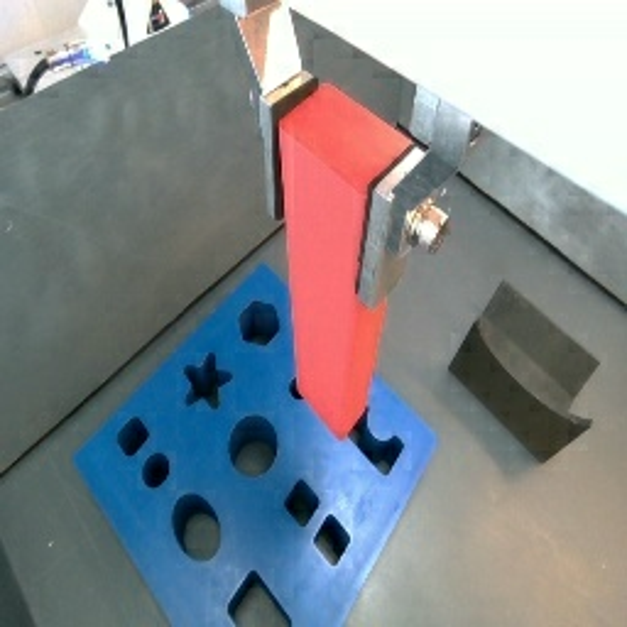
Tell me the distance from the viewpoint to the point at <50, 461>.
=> Looks like 0.370 m.
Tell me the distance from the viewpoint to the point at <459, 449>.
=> Looks like 0.401 m.
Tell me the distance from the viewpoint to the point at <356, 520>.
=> Looks like 0.316 m.
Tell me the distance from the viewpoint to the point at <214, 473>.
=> Looks like 0.325 m.
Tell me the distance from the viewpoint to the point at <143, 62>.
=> Looks like 0.378 m.
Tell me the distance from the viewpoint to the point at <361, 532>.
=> Looks like 0.312 m.
